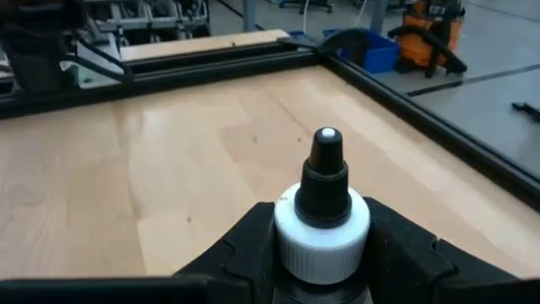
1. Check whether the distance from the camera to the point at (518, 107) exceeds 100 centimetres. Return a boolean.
True
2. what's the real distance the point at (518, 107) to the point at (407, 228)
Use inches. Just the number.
102.7
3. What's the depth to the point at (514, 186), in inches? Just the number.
11.0
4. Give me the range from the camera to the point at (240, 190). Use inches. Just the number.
11.1
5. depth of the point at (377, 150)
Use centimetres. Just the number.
33.0
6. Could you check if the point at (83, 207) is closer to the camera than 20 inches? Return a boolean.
True
